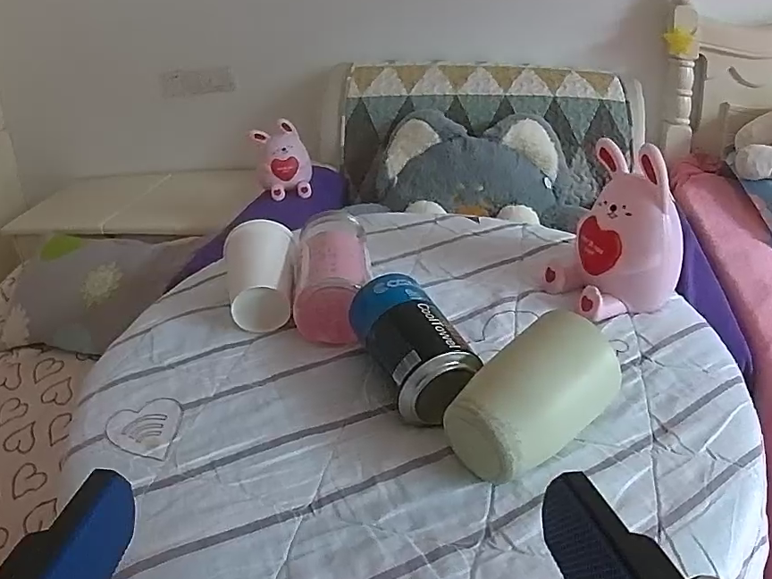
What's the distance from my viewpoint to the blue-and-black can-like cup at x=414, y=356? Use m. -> Around 0.354 m.
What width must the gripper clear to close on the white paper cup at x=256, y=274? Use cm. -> 5.6 cm or so.
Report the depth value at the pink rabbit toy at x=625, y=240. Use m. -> Around 0.427 m.
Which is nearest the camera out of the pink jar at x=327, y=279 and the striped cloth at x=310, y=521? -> That's the striped cloth.
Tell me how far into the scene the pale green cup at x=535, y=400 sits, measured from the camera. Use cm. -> Around 30.8 cm.
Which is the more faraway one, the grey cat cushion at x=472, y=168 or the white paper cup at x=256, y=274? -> That's the grey cat cushion.
